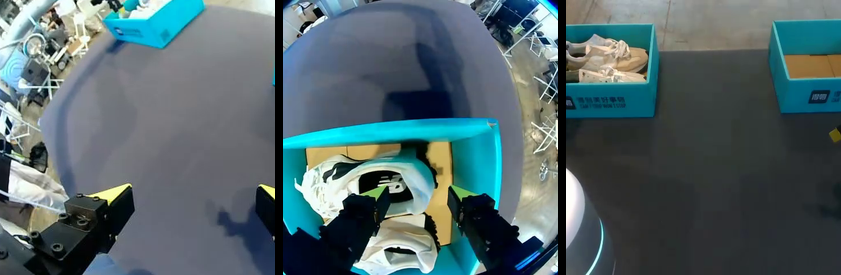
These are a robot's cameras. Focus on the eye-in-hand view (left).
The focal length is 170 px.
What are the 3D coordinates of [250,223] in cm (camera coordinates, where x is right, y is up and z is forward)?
(21.1, -18.3, 26.2)

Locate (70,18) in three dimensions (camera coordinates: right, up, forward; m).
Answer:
(-1.388, 1.967, 2.377)

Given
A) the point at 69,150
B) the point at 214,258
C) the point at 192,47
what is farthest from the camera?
the point at 69,150

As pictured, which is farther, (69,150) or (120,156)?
(69,150)

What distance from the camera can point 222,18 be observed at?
1.585 ft

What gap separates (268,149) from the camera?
0.286m

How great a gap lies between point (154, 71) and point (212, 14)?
1.170 ft

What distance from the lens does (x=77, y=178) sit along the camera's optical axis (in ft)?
1.928

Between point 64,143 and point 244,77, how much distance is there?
0.714 meters

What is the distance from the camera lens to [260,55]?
1.163ft

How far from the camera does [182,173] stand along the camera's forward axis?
0.382 metres

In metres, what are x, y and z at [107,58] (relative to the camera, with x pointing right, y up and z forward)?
(-0.165, 0.364, 0.762)

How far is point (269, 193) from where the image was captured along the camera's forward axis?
3.05 inches

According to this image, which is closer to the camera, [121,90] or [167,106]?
[167,106]

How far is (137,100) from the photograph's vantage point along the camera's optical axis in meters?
0.543

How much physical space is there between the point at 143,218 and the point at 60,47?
409.6 cm

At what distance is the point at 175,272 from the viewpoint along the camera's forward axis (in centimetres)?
31.3

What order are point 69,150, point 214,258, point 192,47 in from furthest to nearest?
point 69,150
point 192,47
point 214,258

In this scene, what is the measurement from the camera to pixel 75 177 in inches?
23.41

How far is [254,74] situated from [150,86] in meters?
0.320

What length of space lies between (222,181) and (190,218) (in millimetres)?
110

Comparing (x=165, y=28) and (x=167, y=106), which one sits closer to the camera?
(x=167, y=106)

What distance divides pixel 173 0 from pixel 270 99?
0.478m
